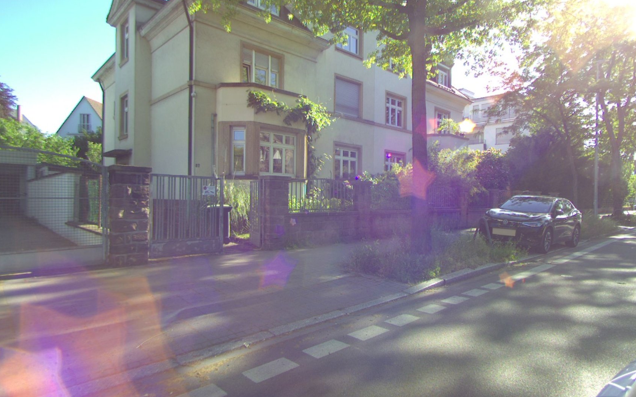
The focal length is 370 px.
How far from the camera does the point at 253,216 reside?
1012cm

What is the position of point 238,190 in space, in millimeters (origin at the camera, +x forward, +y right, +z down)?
(12435, -2647, -254)

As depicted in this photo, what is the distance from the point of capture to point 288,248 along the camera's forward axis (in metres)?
9.31

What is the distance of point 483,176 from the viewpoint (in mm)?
23755

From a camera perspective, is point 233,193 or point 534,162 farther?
point 534,162

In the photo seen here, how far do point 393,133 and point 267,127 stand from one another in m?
9.47

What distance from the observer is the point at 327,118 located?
16.6m

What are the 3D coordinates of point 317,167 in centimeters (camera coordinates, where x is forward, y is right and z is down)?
(1709, -4, -138)

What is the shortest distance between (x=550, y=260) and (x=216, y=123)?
1122 cm

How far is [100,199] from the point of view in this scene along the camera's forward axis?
840 cm

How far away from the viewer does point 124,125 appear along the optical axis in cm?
1739

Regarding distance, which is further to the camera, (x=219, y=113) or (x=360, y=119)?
(x=360, y=119)

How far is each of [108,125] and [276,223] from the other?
55.3 feet

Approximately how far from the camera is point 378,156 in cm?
2012

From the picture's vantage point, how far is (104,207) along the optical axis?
688 cm

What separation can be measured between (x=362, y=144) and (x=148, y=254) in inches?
533

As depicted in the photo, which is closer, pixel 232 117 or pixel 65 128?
pixel 232 117

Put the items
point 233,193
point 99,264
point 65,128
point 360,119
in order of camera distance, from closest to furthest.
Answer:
point 99,264 < point 233,193 < point 360,119 < point 65,128

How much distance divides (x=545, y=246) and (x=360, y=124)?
35.5 ft

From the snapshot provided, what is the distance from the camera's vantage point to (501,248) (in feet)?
30.5

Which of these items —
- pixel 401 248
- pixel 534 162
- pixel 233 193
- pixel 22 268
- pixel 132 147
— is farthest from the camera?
pixel 534 162

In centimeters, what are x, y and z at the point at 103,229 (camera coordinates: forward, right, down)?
(689, -393, 54)

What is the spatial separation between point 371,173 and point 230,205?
9.97 meters
